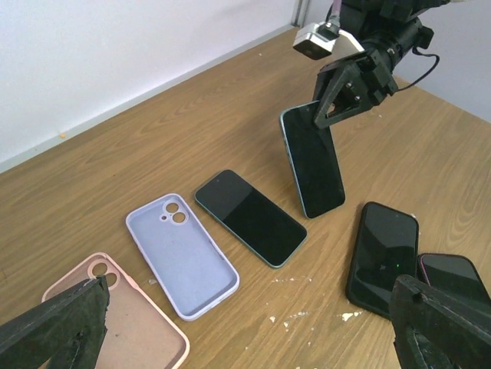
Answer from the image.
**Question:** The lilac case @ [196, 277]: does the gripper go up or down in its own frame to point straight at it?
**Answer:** Down.

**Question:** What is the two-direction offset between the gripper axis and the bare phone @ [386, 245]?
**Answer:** 7.1 inches to the right, 6.2 inches down.

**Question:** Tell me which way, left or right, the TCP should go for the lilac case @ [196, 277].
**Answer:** Left.

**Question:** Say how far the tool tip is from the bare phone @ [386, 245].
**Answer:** Approx. 13.4 inches.

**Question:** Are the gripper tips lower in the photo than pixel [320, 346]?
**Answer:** No.

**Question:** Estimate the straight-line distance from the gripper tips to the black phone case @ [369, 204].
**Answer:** Approx. 14.5 inches.

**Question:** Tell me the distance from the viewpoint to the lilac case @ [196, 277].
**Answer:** Approx. 13.3 inches.

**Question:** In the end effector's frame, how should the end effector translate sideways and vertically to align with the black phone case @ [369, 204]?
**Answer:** 6.8 inches to the right, 5.1 inches down.

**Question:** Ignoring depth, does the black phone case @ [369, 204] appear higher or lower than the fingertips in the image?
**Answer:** Higher.

